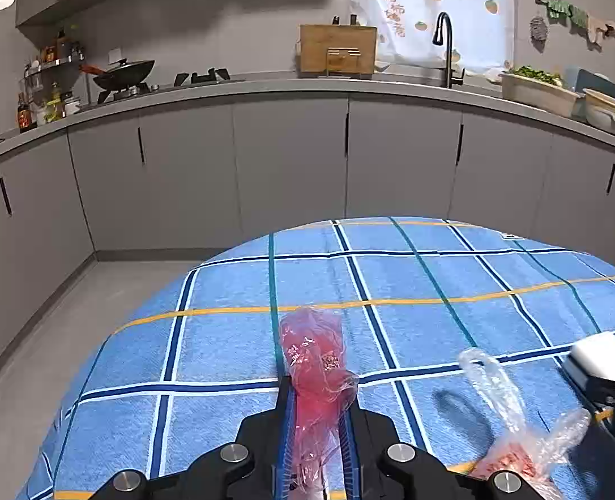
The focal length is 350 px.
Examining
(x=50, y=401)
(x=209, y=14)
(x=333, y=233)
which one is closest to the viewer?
(x=333, y=233)

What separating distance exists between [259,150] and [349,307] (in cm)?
111.5

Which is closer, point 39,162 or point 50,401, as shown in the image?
point 50,401

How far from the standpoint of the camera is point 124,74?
4.364 feet

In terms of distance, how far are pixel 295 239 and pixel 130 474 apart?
341 mm

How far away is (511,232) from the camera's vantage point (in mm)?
1348

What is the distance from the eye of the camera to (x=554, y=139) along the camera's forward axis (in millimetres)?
1134

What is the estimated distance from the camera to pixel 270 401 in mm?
203

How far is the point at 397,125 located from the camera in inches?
47.43

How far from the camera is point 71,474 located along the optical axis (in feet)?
0.466

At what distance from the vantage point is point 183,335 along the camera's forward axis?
0.250m

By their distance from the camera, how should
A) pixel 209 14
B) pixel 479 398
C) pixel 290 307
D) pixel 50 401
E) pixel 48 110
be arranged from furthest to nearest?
pixel 209 14 → pixel 48 110 → pixel 50 401 → pixel 290 307 → pixel 479 398

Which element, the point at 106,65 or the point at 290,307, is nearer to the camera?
the point at 290,307

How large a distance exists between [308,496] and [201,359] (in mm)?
122

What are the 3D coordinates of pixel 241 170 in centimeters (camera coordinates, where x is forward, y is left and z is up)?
(133.6, 25.7, 31.5)

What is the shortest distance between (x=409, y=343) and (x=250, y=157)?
1.178 meters

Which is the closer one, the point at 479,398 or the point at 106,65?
the point at 479,398

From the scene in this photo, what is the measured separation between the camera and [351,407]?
0.093 metres

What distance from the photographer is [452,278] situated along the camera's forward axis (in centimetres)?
33.6

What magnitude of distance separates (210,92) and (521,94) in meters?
1.259

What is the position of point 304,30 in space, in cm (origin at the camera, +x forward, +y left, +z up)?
(142.4, 1.7, 104.7)

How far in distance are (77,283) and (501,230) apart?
1965 millimetres

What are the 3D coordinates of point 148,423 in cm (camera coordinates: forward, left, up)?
(17.9, 10.0, -10.3)
